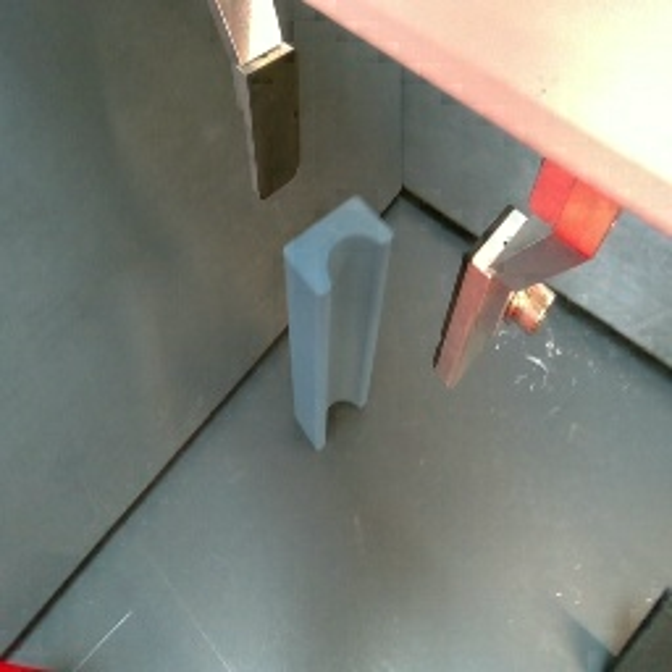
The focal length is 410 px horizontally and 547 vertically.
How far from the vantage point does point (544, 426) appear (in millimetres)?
238

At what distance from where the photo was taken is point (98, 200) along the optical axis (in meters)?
0.19

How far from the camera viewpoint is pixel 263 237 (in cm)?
24.5

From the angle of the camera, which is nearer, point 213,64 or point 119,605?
point 119,605

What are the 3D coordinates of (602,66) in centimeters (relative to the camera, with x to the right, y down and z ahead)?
(4.2, -3.1, 6.2)

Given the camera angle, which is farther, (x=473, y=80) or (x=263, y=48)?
(x=263, y=48)

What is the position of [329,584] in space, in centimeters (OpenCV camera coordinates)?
(0.1, 8.9, 19.8)

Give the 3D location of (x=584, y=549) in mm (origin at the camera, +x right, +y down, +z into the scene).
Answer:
(130, 81, 207)

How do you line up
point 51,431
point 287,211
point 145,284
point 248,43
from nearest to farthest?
1. point 248,43
2. point 51,431
3. point 145,284
4. point 287,211

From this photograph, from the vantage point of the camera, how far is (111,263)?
0.20 metres

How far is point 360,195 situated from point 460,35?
0.22 m

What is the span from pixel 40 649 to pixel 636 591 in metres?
0.28

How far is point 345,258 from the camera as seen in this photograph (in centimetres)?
16.7

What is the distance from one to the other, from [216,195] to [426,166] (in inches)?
6.37

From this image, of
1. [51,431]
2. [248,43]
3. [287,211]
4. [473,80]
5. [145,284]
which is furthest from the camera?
[287,211]

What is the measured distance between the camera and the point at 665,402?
0.25m

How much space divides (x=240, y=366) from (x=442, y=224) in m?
0.17

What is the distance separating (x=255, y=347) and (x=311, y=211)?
76mm

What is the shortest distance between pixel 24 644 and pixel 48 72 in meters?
0.19

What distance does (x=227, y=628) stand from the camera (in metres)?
0.19

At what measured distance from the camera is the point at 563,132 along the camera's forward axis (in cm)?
6.4

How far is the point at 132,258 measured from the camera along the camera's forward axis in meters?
0.20

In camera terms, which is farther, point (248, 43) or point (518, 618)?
point (518, 618)
